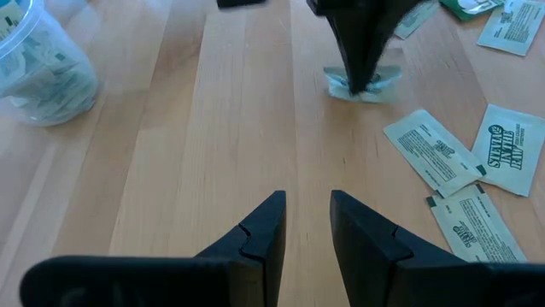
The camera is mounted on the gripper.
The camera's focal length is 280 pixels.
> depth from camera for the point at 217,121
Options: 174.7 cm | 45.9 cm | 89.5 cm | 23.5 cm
23.5 cm
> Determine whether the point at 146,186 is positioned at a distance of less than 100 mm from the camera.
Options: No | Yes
No
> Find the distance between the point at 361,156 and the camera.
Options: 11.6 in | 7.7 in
7.7 in
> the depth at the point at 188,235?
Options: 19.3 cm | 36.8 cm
19.3 cm
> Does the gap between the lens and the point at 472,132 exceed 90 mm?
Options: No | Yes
Yes
